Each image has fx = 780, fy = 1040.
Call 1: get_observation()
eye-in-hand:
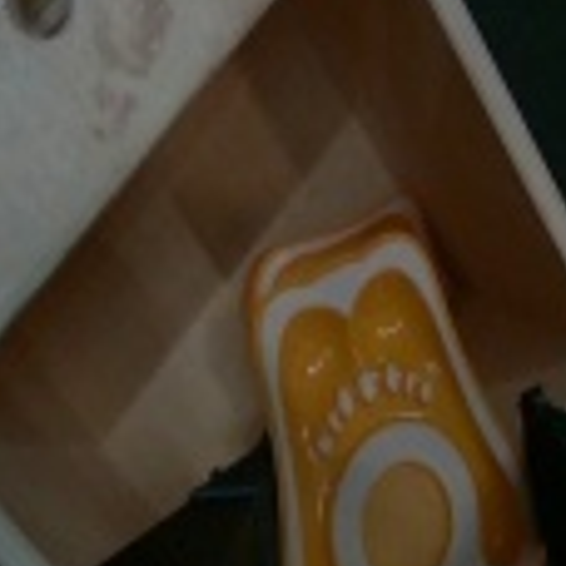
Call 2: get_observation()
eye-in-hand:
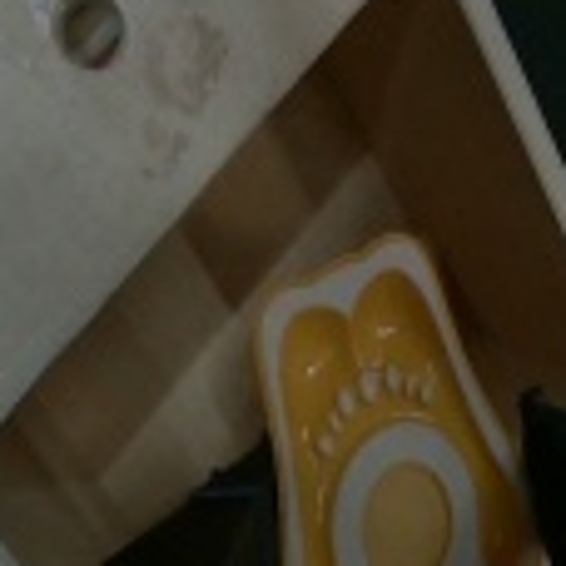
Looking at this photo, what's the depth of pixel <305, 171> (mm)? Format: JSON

{"answer_mm": 192}

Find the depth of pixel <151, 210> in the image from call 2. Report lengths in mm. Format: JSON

{"answer_mm": 99}

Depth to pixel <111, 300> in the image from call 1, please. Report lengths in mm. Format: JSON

{"answer_mm": 198}

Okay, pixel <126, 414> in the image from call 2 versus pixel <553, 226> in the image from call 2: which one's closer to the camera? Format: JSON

{"answer": "pixel <553, 226> in the image from call 2"}

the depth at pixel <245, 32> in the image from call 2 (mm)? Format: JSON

{"answer_mm": 100}

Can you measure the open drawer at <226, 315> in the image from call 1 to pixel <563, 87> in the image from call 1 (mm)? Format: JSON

{"answer_mm": 103}

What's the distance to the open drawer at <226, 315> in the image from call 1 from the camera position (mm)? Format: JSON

{"answer_mm": 201}

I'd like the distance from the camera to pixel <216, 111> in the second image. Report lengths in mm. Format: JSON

{"answer_mm": 100}

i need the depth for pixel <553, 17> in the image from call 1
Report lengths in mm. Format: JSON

{"answer_mm": 208}

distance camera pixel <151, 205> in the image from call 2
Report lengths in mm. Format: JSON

{"answer_mm": 99}

